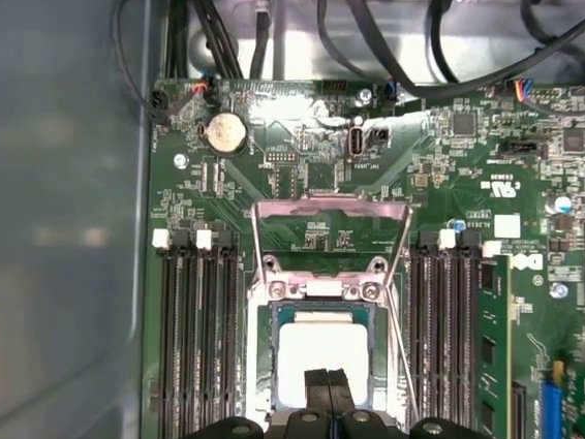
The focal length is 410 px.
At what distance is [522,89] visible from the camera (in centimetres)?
19.2

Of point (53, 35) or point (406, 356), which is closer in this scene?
point (53, 35)

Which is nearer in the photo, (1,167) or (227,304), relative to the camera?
(1,167)

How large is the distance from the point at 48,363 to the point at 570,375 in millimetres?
217

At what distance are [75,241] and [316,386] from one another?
0.101 meters

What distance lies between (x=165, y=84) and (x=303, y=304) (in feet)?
0.439

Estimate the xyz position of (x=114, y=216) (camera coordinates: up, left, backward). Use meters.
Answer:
(0.001, 0.078, -0.181)

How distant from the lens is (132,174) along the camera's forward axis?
200mm

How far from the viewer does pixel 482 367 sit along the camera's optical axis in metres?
0.193

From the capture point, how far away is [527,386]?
0.203 m

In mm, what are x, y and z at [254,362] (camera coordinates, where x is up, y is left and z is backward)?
(-71, 19, -205)

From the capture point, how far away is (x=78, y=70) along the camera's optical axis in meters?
0.151

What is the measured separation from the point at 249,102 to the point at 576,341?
20.8 centimetres

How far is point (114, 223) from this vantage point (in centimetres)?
18.1

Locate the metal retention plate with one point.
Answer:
(329, 205)

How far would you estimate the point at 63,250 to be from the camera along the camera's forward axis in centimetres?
14.3

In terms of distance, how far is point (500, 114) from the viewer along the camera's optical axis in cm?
21.0

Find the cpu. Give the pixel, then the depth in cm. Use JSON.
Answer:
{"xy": [319, 344], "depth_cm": 19.8}
